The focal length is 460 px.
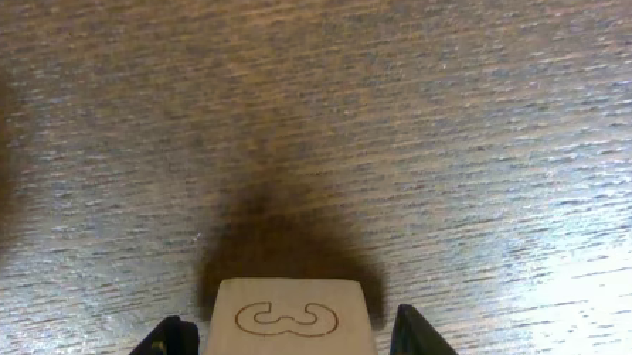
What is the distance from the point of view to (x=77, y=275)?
0.322ft

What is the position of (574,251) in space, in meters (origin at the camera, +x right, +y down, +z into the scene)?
(0.055, 0.016, 0.102)

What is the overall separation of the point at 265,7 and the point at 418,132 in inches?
1.48

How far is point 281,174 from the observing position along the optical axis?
0.306ft

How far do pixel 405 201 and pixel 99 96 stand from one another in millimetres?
65

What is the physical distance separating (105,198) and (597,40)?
100mm

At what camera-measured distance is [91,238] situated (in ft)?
0.314

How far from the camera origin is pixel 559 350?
0.362 ft

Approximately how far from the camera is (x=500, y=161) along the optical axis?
95 millimetres

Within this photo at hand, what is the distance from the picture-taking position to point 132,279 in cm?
9.9

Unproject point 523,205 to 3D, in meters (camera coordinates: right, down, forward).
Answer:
(0.042, 0.006, 0.098)

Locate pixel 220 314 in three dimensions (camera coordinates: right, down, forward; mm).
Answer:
(-18, 26, 87)

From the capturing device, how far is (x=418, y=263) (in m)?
0.101

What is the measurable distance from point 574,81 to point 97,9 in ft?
0.296

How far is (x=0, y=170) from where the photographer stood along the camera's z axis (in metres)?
0.090

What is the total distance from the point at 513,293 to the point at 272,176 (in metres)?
0.059

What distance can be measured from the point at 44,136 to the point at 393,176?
0.232ft

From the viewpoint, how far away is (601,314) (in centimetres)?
10.8
